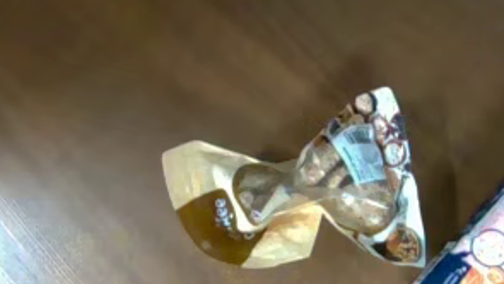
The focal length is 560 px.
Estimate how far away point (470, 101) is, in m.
0.48
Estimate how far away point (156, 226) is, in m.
0.50
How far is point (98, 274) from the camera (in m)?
0.50
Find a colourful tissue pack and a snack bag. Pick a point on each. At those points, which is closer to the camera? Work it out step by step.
Colourful tissue pack: pixel (492, 281), depth ~ 39.5 cm
Snack bag: pixel (253, 204), depth ~ 44.3 cm
Comparison: 39.5 < 44.3
Closer: colourful tissue pack
